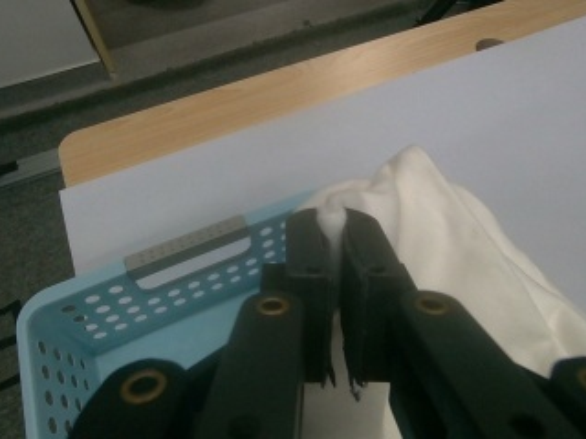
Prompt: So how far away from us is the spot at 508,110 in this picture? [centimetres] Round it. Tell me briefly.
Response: The spot at 508,110 has a depth from the camera of 44 centimetres.

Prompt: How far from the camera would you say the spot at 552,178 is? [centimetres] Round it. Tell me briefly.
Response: From the viewpoint of this photo, the spot at 552,178 is 39 centimetres away.

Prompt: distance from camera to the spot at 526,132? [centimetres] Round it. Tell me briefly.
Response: Looking through the camera, the spot at 526,132 is about 42 centimetres away.

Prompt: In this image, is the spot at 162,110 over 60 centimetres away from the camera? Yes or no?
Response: No.

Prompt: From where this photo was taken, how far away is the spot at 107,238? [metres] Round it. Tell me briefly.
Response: The z-distance from the camera to the spot at 107,238 is 0.35 metres.

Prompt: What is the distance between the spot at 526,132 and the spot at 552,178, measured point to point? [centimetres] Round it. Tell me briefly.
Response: The 3D distance between the spot at 526,132 and the spot at 552,178 comes to 6 centimetres.

